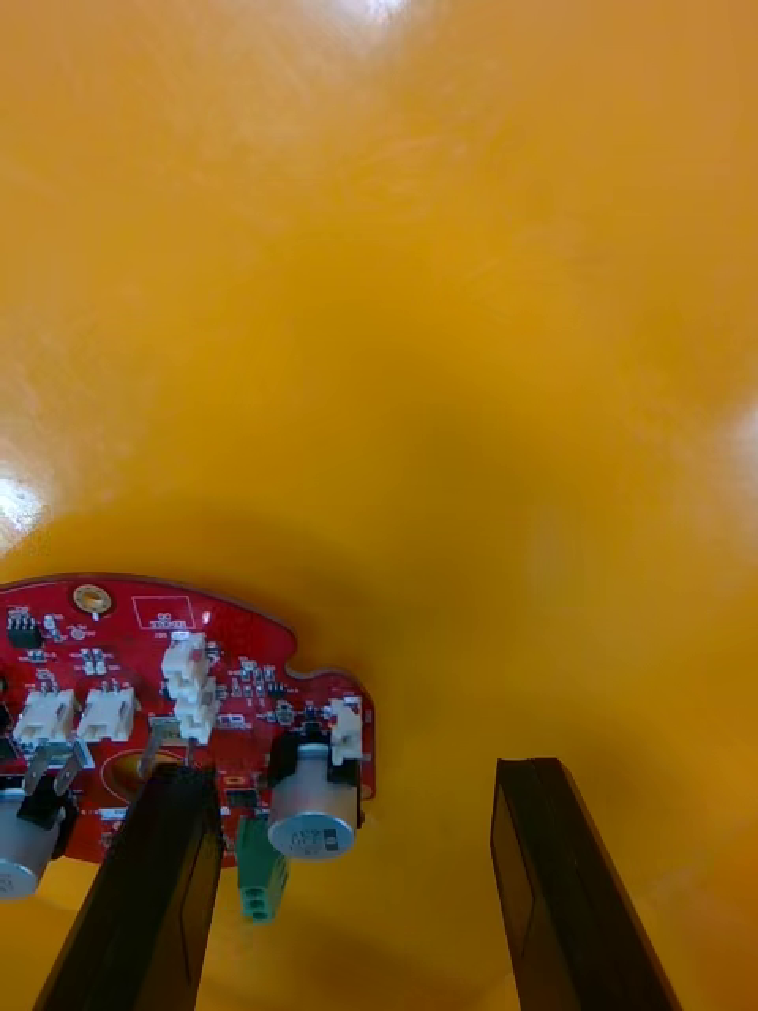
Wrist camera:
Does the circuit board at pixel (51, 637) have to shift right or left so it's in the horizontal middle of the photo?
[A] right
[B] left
[A]
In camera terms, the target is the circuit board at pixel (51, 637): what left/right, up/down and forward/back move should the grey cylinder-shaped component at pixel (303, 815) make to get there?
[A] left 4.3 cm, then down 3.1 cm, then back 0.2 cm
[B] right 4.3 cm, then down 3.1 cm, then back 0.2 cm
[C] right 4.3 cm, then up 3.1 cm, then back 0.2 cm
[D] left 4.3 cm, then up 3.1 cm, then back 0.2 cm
[D]
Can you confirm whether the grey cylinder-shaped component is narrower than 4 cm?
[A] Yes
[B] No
[A]
